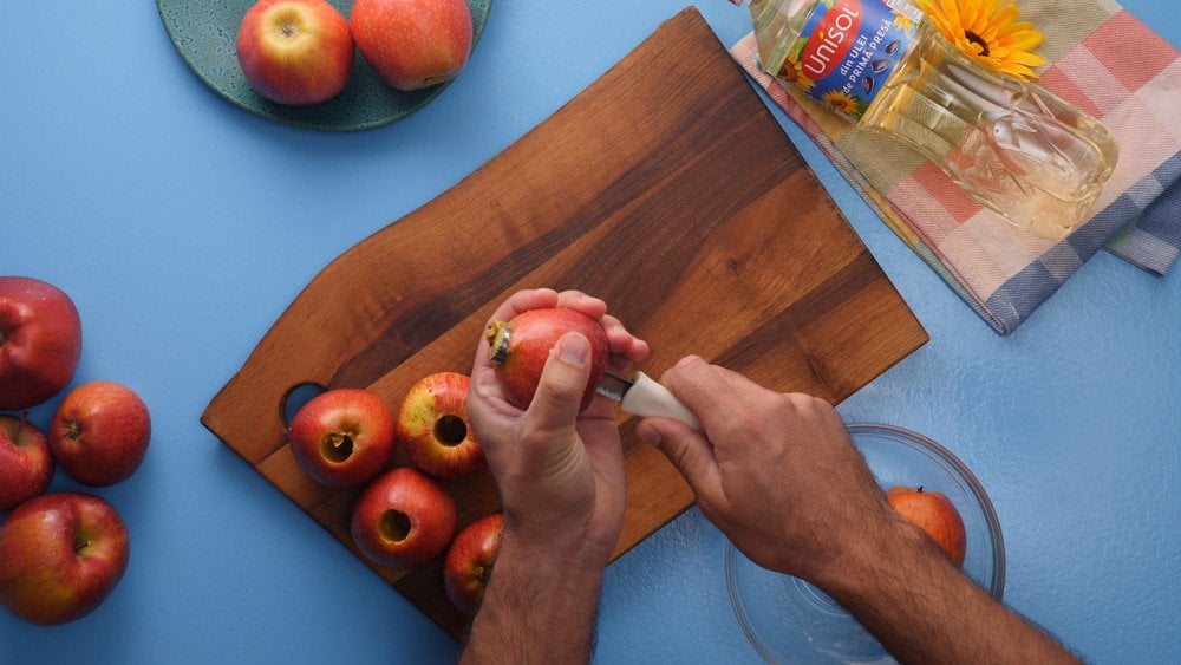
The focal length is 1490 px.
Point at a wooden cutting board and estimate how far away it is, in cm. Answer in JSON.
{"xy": [609, 233], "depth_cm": 101.2}
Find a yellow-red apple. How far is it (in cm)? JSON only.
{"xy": [439, 426], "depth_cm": 97.7}
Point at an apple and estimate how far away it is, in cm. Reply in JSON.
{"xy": [535, 349], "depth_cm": 85.4}
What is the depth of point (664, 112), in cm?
101.7
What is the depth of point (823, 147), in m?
1.057
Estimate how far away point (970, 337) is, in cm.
106.6
